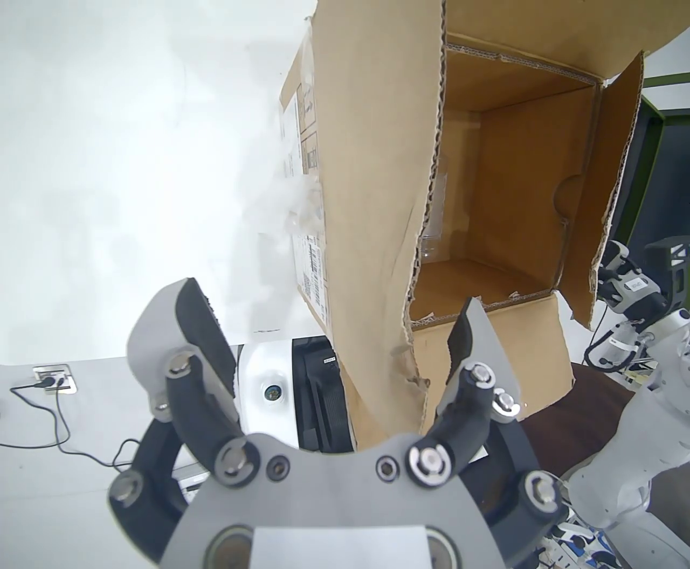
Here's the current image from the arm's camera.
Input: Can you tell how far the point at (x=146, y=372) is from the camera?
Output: Around 8.1 centimetres
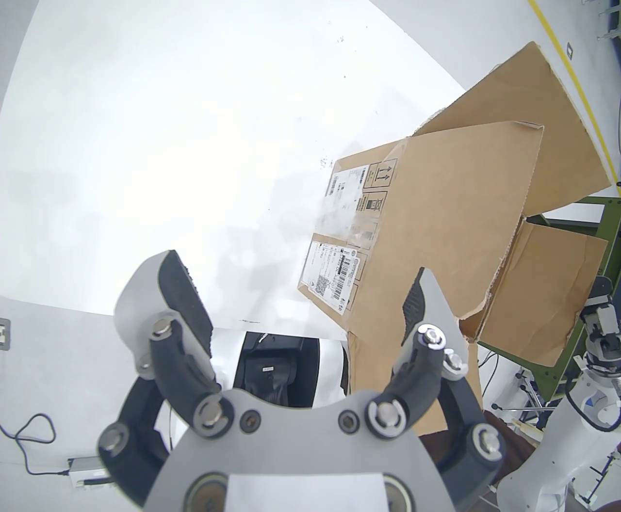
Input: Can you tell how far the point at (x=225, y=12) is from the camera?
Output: Around 29.1 centimetres
